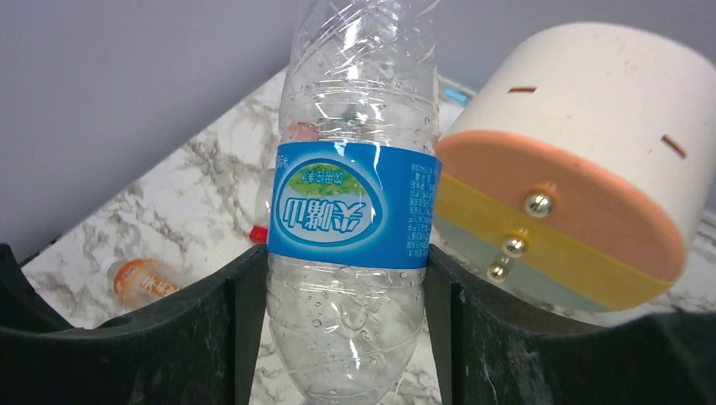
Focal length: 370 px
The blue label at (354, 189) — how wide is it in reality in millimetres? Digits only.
39

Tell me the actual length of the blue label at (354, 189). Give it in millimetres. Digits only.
55

